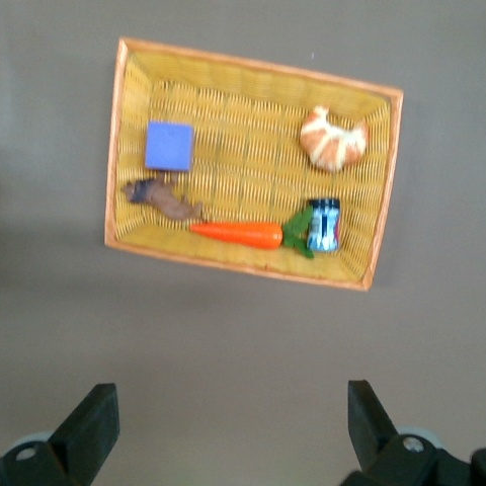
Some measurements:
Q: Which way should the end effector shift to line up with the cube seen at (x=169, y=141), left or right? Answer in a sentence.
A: Relative to the gripper, the cube seen at (x=169, y=141) is on the left.
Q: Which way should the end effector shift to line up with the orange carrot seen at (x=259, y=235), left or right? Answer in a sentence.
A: Relative to the gripper, the orange carrot seen at (x=259, y=235) is on the right.
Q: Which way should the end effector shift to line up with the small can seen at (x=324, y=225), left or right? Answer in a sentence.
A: Relative to the gripper, the small can seen at (x=324, y=225) is on the right.
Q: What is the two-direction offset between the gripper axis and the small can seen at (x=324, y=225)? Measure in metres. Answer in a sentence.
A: The alignment correction needed for the small can seen at (x=324, y=225) in the end effector's frame is 0.109 metres right and 0.040 metres up.
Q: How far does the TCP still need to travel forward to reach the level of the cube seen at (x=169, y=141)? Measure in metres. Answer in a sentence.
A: Projected onto the approach axis, the distance from the fingertips to the cube seen at (x=169, y=141) comes to 0.396 metres.
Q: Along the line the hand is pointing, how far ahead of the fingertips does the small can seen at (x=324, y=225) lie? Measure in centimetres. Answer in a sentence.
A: Projected onto the approach axis, the distance from the fingertips to the small can seen at (x=324, y=225) comes to 41.8 centimetres.
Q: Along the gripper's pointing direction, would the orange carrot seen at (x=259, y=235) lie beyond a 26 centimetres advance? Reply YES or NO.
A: YES
